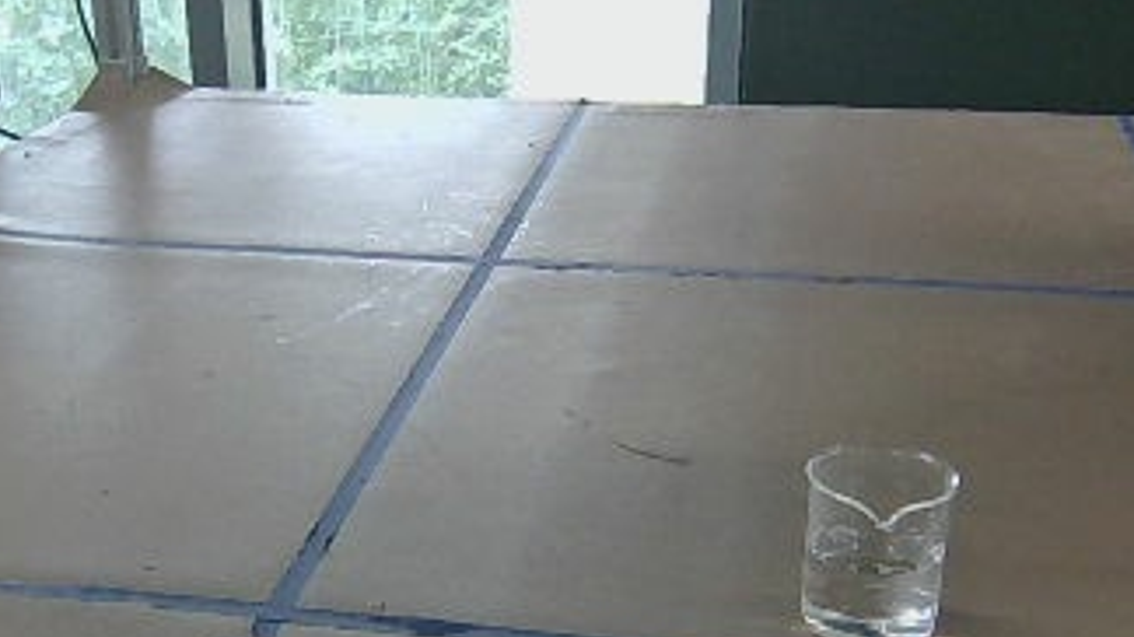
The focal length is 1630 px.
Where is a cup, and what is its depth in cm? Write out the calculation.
Pixel: (880, 505)
Edge pixels: (806, 546), (943, 552)
Size in pixels = sqrt((943 - 806)^2 + (552 - 546)^2) = 137 px
Actual size ≈ 4.5 cm
Depth = focal length * actual size / size in pixels = 1630 * 4.5 / 137 = 53.5 cm
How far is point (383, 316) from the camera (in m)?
0.866
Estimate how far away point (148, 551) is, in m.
0.640
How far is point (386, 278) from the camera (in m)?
0.924
